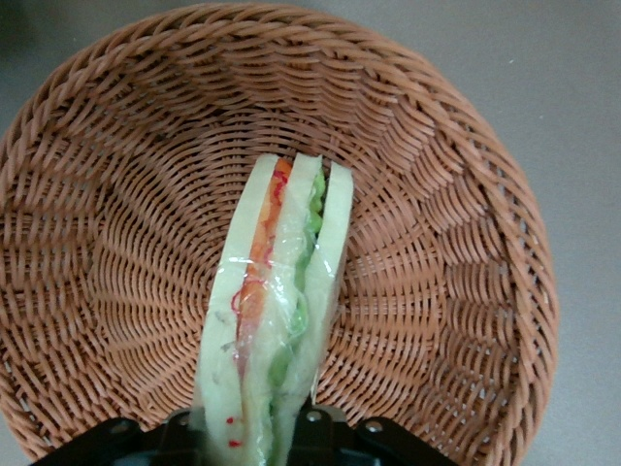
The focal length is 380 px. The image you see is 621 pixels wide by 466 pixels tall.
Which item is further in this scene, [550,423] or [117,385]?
[117,385]

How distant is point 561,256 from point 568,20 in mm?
121

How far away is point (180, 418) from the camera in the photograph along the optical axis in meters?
0.112

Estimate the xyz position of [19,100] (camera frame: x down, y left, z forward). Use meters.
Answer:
(-0.089, 0.189, 0.242)

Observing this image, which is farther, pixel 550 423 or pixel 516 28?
pixel 550 423

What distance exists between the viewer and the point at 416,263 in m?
0.200

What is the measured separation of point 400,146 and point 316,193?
4.8 cm

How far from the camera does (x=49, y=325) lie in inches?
8.74

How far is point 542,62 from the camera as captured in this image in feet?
0.634

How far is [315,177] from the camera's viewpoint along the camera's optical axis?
0.566ft

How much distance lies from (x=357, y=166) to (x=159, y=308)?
0.476 ft

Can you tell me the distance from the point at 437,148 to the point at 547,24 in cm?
9.9

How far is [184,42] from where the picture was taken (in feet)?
0.548

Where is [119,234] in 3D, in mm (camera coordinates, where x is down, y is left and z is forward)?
(-2, 117, 226)

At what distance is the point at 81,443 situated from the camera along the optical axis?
0.100 metres

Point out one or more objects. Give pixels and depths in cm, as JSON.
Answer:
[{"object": "sandwich", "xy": [276, 319], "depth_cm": 13.4}, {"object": "basket", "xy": [116, 175], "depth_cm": 22.2}]

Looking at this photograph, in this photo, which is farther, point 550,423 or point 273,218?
point 550,423

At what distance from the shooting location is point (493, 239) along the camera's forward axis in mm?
162
